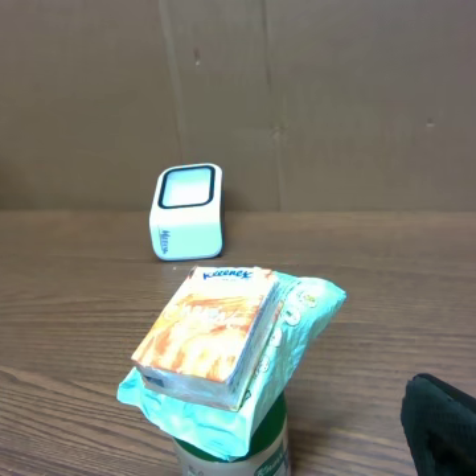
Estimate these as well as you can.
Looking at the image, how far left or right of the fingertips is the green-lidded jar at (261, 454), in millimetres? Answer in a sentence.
Compared with the fingertips, the green-lidded jar at (261, 454) sits off to the side by 30 millimetres to the right.
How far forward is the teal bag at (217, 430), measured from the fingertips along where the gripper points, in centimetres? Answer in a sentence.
Looking down the gripper's axis, the fingertips are behind the teal bag at (217, 430) by 6.8 centimetres.
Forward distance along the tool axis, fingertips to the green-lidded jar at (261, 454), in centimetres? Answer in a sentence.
Moving straight along its axis, the tool tip reaches the level of the green-lidded jar at (261, 454) after 7.7 centimetres.
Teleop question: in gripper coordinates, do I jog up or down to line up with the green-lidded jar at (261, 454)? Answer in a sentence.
To aim directly at the green-lidded jar at (261, 454), the end effector must shift, in its own frame, down.
